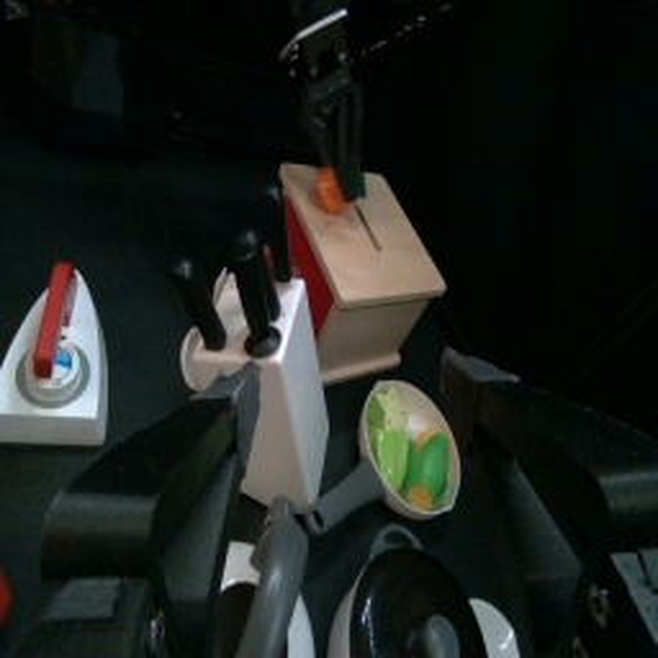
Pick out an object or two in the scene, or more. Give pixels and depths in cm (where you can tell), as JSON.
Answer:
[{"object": "drawer", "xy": [366, 258], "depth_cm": 41.2}, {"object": "carrot", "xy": [335, 186]}, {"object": "white knife block", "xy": [284, 386], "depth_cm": 28.0}, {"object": "red-and-white iron", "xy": [60, 348], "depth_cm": 30.6}]

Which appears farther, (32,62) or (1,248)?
(32,62)

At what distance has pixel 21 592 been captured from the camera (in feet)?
0.844

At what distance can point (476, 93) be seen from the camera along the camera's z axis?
54.5 centimetres

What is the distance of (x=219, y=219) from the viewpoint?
20.79 inches

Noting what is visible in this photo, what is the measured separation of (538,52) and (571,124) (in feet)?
0.269

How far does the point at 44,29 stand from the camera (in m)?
0.476

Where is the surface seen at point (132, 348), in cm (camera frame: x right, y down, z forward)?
(-18.6, 1.5, 37.6)

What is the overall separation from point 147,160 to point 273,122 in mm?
234

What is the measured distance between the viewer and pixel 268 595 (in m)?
0.205

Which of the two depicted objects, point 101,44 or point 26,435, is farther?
point 101,44

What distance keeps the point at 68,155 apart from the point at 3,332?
21.1 centimetres

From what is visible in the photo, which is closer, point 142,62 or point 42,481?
point 42,481

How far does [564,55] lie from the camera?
445mm

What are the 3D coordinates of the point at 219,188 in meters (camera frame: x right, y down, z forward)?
(-0.156, -0.145, 0.564)

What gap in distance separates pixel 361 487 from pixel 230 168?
16.22 inches

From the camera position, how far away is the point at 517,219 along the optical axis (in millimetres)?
505

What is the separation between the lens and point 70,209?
1.416 feet
